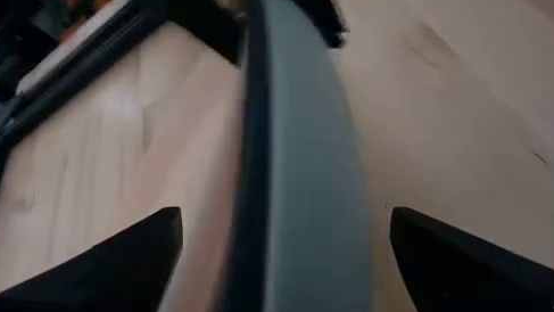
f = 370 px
Q1. Verify: the spot at (x=205, y=166) has smaller depth from the camera than the spot at (x=353, y=92).
A1. No.

Q2. Check if the spot at (x=542, y=63) is closer to camera than the spot at (x=166, y=109).
A2. Yes.

Q3. Depth ordering question: the spot at (x=214, y=244) in front of the spot at (x=112, y=147) relative to the camera?
A3. Yes.

Q4. Guess how far the spot at (x=287, y=66) is from the lens. Report lengths in mm. Digits only.
A4. 75

